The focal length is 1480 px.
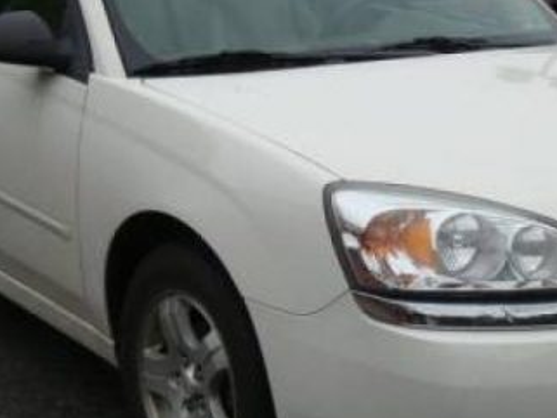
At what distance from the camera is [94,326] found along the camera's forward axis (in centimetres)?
401

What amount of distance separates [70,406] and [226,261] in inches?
51.8

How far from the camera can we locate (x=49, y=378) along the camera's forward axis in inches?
183

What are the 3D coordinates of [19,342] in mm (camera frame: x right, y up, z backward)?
(-867, -448, -4994)

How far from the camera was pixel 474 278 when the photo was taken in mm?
3039

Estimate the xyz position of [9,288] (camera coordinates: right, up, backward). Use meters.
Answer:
(-0.81, -0.24, -4.50)

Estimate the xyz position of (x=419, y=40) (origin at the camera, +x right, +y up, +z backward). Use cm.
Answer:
(41, 49, -430)

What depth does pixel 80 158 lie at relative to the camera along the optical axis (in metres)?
3.91

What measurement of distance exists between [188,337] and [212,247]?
0.32 metres

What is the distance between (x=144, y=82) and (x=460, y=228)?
1125 mm

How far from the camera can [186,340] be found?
3570 mm

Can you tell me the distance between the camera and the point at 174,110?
363cm

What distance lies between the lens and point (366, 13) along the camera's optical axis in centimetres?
439

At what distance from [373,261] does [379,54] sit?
1.25 metres

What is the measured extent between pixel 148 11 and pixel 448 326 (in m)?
1.56

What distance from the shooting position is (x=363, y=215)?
309 centimetres

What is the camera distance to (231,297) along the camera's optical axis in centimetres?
332
